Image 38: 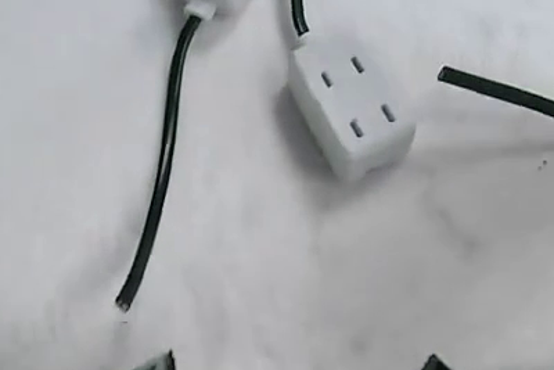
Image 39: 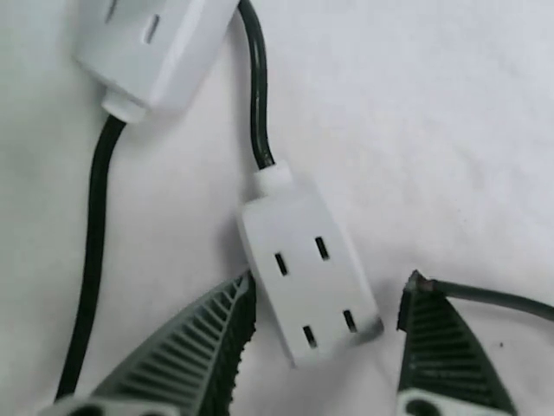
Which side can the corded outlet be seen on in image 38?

Right

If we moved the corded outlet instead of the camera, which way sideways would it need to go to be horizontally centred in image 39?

Right

